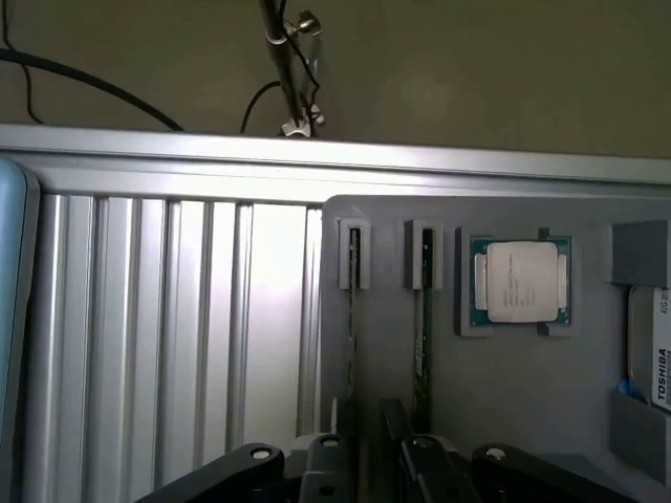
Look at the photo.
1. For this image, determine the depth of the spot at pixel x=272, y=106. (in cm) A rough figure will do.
approx. 107 cm
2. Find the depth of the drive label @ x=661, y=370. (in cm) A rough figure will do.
approx. 20 cm
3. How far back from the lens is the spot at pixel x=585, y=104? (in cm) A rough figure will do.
approx. 112 cm
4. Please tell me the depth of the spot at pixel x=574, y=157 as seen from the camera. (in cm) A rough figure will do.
approx. 24 cm
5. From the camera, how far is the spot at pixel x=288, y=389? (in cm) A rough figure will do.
approx. 23 cm
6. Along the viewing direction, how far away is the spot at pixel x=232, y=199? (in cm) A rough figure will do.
approx. 23 cm
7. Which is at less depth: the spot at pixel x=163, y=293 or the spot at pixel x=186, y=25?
the spot at pixel x=163, y=293
